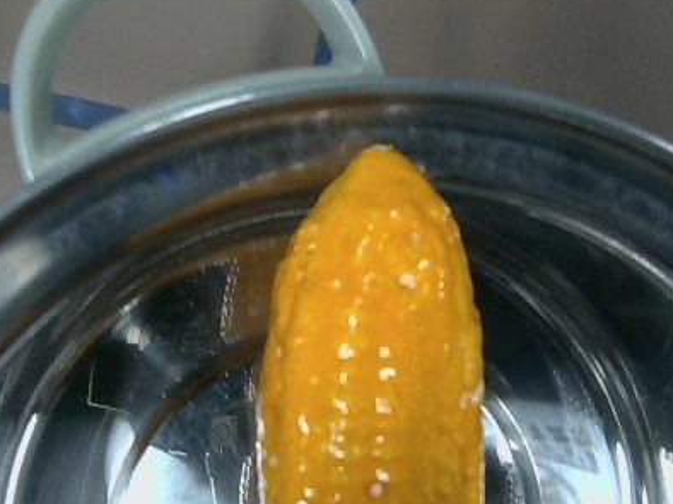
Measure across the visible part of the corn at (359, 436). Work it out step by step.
True span ≈ 4.1 cm
Opposite edges: (258, 437), (480, 436)
Span in pixels = √((480 - 258)² + (437 - 436)²) = 222 px
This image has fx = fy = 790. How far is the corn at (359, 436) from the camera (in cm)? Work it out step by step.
Depth = focal length × true span / span in pixels = 790 × 4.1 / 222 = 14.6 cm
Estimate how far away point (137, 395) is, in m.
0.222
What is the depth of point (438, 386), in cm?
14.0
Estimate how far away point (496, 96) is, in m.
0.147
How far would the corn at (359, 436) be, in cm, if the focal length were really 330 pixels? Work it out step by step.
Depth = focal length × true span / span in pixels = 330 × 4.1 / 222 = 6.1 cm
